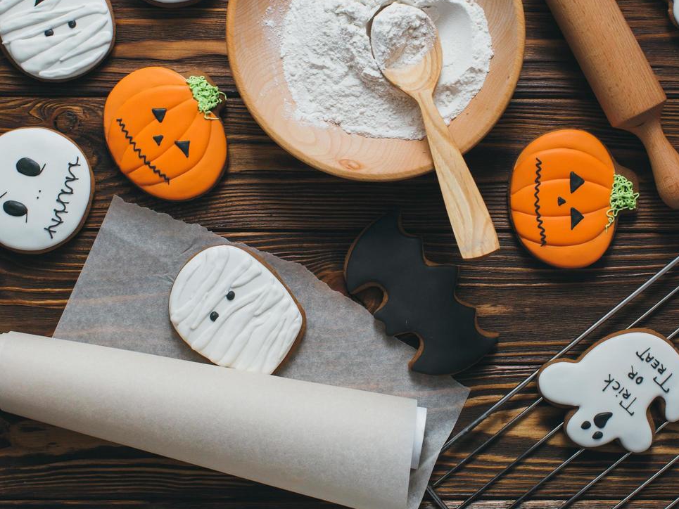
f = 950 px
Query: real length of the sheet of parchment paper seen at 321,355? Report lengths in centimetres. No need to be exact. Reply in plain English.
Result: The overall length of the sheet of parchment paper seen at 321,355 works out to 28 cm.
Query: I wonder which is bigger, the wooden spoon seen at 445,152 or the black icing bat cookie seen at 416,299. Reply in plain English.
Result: Of the wooden spoon seen at 445,152 and the black icing bat cookie seen at 416,299, the bigger one in real life is the wooden spoon.
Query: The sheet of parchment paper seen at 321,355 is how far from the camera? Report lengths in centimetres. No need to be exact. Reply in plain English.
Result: The estimated depth of the sheet of parchment paper seen at 321,355 from the camera is 66 cm.
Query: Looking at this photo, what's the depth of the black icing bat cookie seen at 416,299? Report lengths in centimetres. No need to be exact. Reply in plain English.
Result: The distance between the lens and the black icing bat cookie seen at 416,299 is 65 cm.
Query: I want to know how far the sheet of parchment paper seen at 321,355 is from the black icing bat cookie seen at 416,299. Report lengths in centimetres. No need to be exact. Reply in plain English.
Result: The sheet of parchment paper seen at 321,355 and the black icing bat cookie seen at 416,299 sit about 8 cm from each other.
